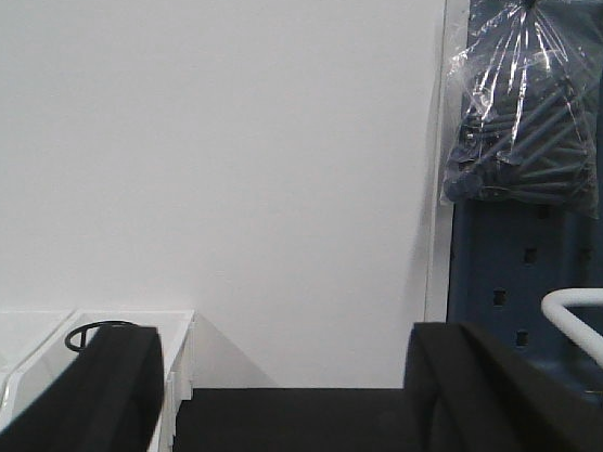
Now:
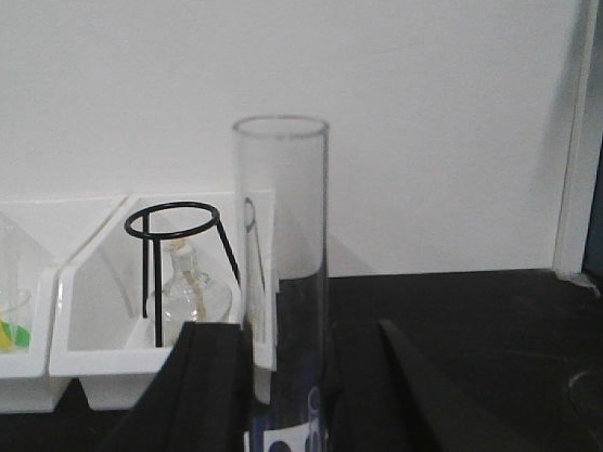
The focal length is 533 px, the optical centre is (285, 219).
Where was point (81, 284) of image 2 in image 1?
[24, 388]
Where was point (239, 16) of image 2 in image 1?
[176, 180]
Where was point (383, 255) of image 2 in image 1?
[284, 370]
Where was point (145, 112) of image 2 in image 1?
[97, 245]
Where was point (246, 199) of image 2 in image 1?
moved
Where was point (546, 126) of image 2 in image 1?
[407, 274]
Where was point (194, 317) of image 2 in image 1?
hidden
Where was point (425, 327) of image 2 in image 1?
[305, 434]
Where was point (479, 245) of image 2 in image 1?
[361, 365]
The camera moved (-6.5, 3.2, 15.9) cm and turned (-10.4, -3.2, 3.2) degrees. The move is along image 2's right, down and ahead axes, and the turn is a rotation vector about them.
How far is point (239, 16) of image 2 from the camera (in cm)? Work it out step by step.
Same point in image 1: (176, 180)
Lens distortion: small
With the camera's turn undone = (176, 180) rotated by (10.4, 3.2, -3.2) degrees = (199, 87)
Shift in y = 87 - 16 = 71 px
Pixels from centre = 87 - 219 = -132 px
Depth = (focal length * move down - pixels from centre * move ahead) / shift = (533 * 3.2 - (-132) * 15.9) / 71 = (1705.6 - (-2098.8)) / 71 = 3804.4 / 71 = 53.6 cm
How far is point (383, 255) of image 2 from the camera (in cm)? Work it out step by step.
Same point in image 1: (284, 370)
Lens distortion: small
With the camera's turn undone = (284, 370) rotated by (10.4, 3.2, -3.2) degrees = (319, 269)
Shift in x = 319 - 383 = -64 px
Pixels from centre = 319 - 285 = 34 px
Depth = (focal length * move right - pixels from centre * move ahead) / shift = (533 * (-6.5) - 34 * 15.9) / (-64) = (-3464.5 - 540.6) / (-64) = -4005.1 / (-64) = 62.6 cm
